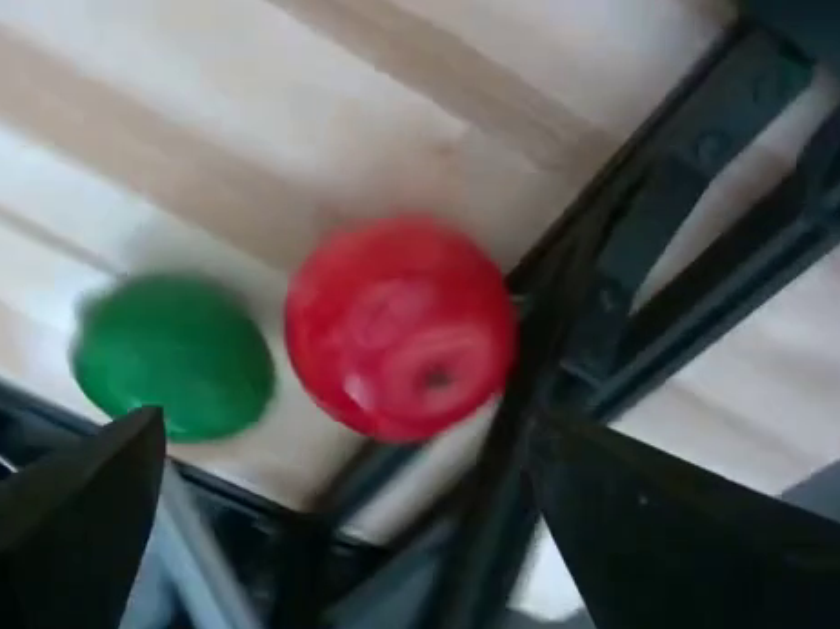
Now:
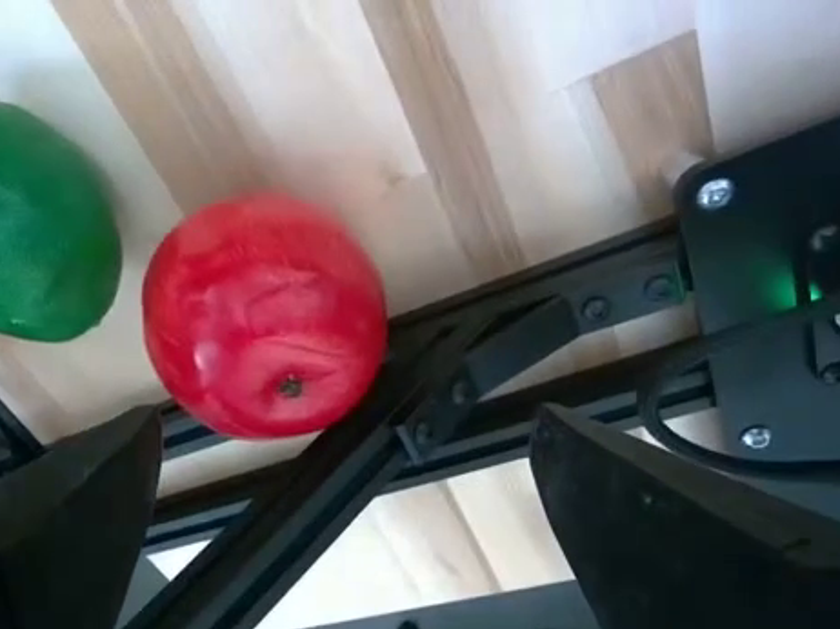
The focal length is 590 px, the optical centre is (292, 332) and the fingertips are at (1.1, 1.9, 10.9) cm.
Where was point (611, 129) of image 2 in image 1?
out of view
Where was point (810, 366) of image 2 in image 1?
out of view
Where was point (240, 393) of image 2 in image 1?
[399, 403]
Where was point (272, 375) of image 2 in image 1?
[415, 376]
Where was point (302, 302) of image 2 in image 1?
[407, 305]
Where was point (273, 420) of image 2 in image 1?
[438, 412]
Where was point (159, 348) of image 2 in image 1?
[320, 397]
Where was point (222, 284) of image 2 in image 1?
[339, 323]
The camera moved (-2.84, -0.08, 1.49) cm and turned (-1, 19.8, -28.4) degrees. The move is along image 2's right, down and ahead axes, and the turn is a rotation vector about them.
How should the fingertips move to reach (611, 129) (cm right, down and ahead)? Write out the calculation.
Match in image 1: out of view, so can't triangulate
Depth ≈ 19.2 cm
Right of the camera ≈ 10.5 cm
Down from the camera ≈ -6.7 cm
From the fingertips = (right, down, depth) - fingertips = (10.5, -6.7, 19.2) - (1.1, 1.9, 10.9) = (9.4, -8.6, 8.3) cm
Between the fingers? no
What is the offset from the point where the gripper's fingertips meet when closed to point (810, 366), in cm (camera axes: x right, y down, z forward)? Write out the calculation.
Match in image 1: out of view, so can't triangulate
Depth ≈ 19.8 cm
Right of the camera ≈ 17.6 cm
Down from the camera ≈ 1.2 cm
From the fingertips = (right, down, depth) - fingertips = (17.6, 1.2, 19.8) - (1.1, 1.9, 10.9) = (16.5, -0.7, 8.9) cm
Between the fingers? no
